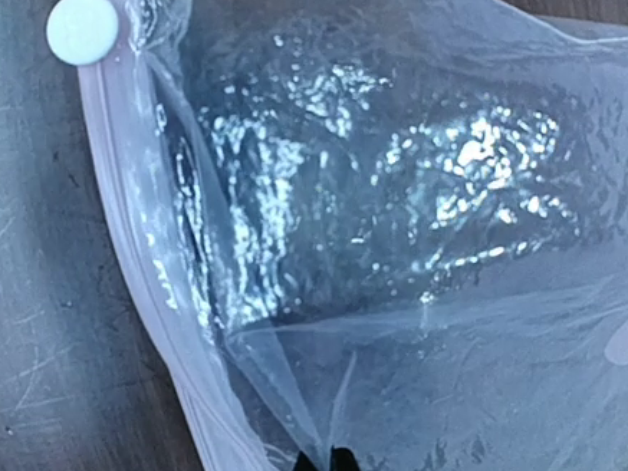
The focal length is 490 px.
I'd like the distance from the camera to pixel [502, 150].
That's 13.1 cm.
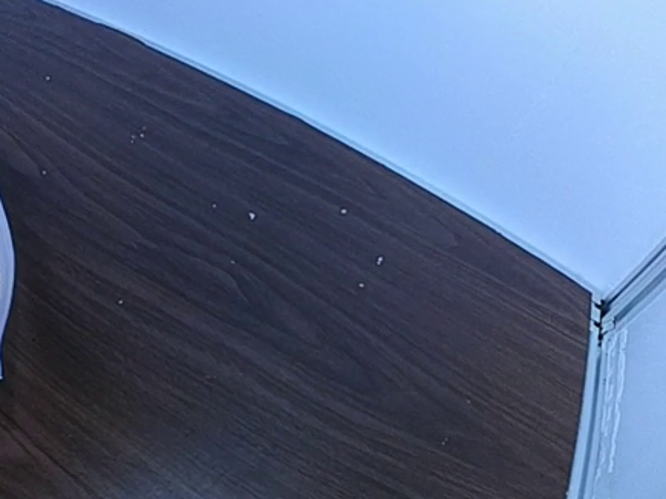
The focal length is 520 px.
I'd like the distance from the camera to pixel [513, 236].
That's 54.0 cm.
